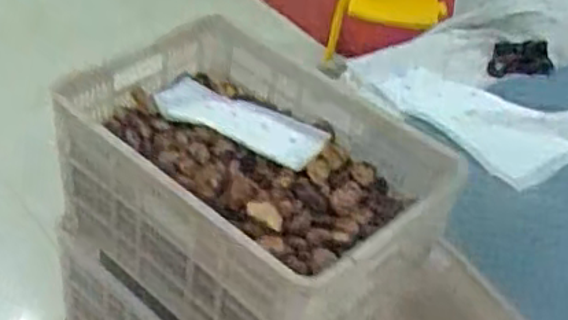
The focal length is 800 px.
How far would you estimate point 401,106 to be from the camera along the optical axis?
188.9 cm

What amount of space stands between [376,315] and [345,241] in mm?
139

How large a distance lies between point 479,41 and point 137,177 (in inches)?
45.83

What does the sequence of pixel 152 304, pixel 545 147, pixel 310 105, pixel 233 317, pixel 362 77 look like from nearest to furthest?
pixel 233 317 → pixel 152 304 → pixel 310 105 → pixel 545 147 → pixel 362 77

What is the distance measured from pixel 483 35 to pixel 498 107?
40.2cm

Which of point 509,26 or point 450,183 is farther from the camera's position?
point 509,26

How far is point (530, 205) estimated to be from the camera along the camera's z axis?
1.616m

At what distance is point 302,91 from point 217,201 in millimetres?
301

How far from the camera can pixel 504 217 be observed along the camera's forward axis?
5.169 ft

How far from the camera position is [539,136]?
1680 millimetres

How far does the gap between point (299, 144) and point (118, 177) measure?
326mm

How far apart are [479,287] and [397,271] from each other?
10.28 inches

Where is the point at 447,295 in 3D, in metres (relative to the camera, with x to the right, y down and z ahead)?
(0.297, 0.247, 1.469)

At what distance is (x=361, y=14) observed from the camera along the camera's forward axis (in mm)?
2744

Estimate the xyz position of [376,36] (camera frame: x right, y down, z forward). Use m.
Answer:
(0.310, -0.416, 2.749)

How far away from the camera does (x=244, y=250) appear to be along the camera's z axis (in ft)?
3.630

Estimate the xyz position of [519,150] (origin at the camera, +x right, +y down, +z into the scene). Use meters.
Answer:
(0.479, -0.019, 1.674)

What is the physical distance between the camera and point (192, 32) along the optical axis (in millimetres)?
1610

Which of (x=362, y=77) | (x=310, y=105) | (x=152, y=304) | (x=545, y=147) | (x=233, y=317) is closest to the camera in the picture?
(x=233, y=317)

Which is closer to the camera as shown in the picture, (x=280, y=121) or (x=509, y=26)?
(x=280, y=121)

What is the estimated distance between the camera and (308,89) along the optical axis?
1502 mm

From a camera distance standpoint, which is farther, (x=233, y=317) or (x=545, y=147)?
(x=545, y=147)

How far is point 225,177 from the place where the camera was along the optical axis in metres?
1.345
